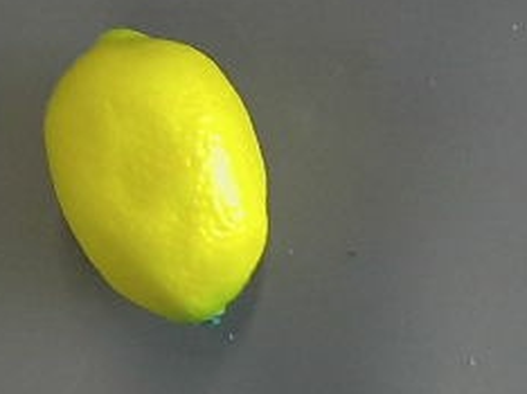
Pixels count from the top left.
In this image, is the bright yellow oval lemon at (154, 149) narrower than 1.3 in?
no
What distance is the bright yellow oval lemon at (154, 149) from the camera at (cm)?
29.9
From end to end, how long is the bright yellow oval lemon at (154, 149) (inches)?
3.6
